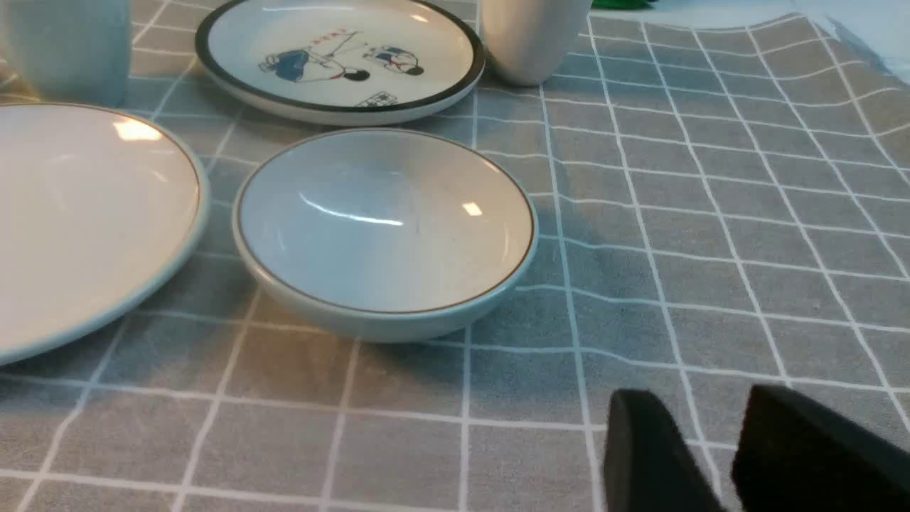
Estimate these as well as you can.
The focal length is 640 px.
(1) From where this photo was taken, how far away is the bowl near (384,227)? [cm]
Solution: ~32.2 centimetres
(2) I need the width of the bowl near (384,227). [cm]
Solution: ~12.7 centimetres
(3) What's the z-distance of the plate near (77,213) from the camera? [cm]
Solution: ~30.7 centimetres
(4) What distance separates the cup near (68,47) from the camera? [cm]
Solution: ~35.4 centimetres
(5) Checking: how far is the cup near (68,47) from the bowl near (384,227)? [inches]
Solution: ~8.1 inches
